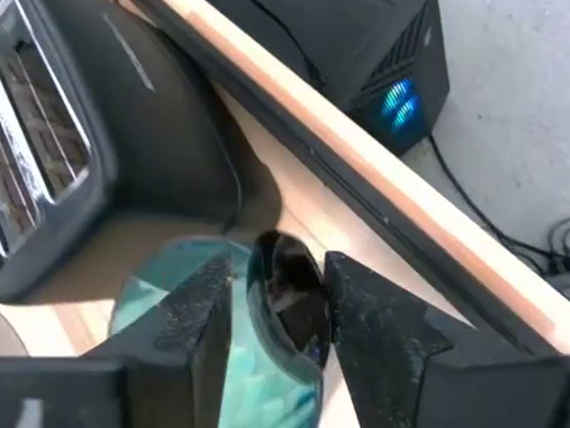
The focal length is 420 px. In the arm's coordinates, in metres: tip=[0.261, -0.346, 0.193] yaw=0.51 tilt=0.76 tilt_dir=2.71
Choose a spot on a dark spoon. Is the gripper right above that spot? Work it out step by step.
Dark spoon: at (281, 287)
Going straight down, the gripper lands at: (282, 266)
Offset right in the image ~ 0.002 m
Offset up in the image ~ -0.005 m
Image right, in the arm's axes = (cos(yaw), sin(yaw)) = (cos(0.51), sin(0.51)) = (0.873, 0.488)
Image up, in the arm's axes = (-sin(yaw), cos(yaw)) = (-0.488, 0.873)
Move = offset right * image right + offset up * image up = 0.002 * (0.873, 0.488) + (-0.005) * (-0.488, 0.873) = (0.004, -0.003) m
New position = tip + move = (0.261, -0.346) + (0.004, -0.003) = (0.265, -0.349) m
Distance to move = sqrt(0.004**2 + (-0.003)**2) = 0.005 m
Lined up (within 0.02 m)? 0.005 < 0.02, so yes
